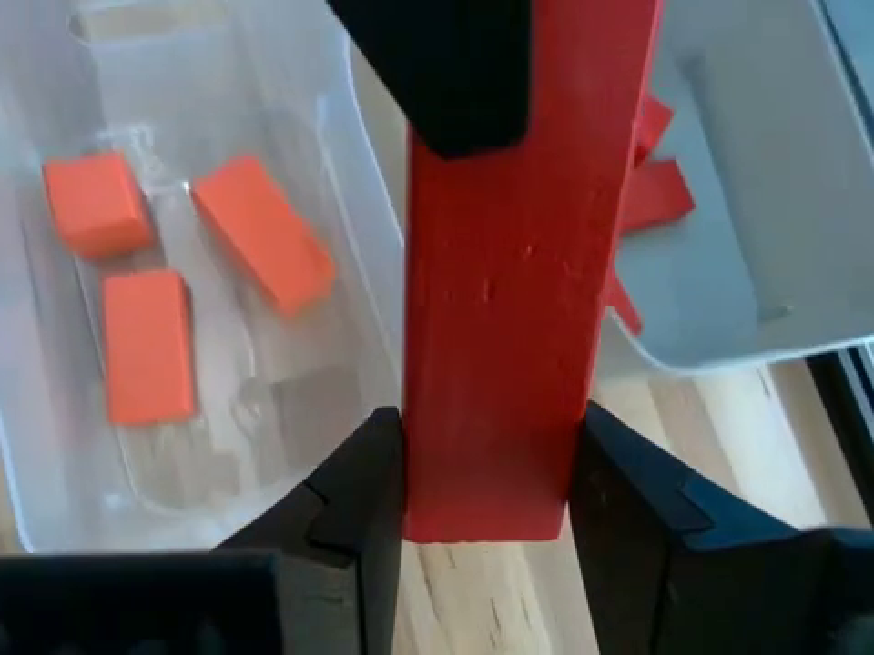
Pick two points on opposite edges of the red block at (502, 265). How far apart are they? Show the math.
Actual size ≈ 2.7 cm
Opposite edges: (408, 249), (602, 282)
Apparent size = sqrt((602 - 408)^2 + (282 - 249)^2) = 197 px
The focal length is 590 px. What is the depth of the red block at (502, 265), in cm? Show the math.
Distance from the camera = focal length * actual size / apparent size = 590 * 2.7 / 197 = 8.1 cm
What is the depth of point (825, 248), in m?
0.28
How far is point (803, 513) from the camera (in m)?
0.31
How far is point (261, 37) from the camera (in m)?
0.30
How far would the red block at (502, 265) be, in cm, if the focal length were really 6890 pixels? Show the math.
Distance from the camera = focal length * actual size / apparent size = 6890 * 2.7 / 197 = 94.4 cm
